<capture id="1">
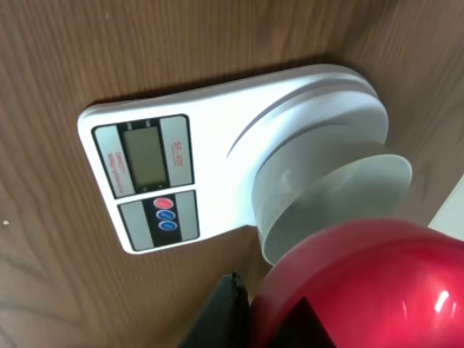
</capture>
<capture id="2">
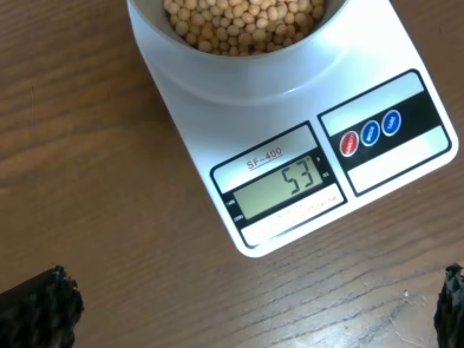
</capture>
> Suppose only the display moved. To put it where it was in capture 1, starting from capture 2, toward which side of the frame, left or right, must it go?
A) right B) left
B
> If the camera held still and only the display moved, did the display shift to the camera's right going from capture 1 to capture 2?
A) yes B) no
A
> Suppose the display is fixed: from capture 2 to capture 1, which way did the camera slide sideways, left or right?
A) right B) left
A
